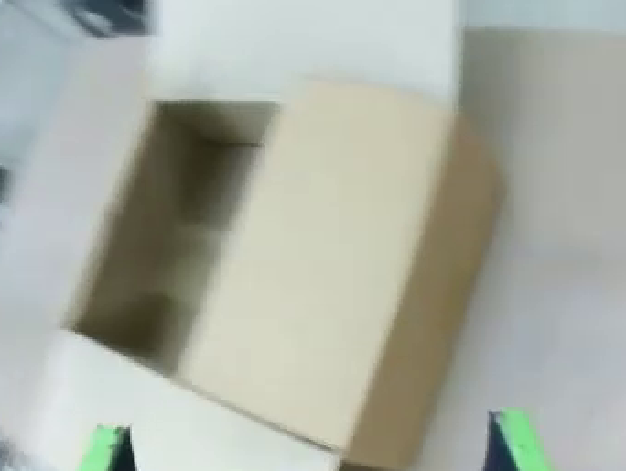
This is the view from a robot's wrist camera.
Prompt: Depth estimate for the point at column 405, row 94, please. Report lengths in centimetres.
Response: Somewhere near 44.4 centimetres.

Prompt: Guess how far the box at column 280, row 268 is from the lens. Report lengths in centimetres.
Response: Looks like 43.8 centimetres.

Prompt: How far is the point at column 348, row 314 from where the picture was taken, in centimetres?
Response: The point at column 348, row 314 sits about 41.5 centimetres away.

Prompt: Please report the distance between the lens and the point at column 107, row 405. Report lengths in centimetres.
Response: It's about 53.9 centimetres away.

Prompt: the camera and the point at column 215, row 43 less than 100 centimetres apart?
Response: Yes.

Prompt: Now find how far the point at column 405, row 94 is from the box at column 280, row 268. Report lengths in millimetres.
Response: Straight line: 145 millimetres.

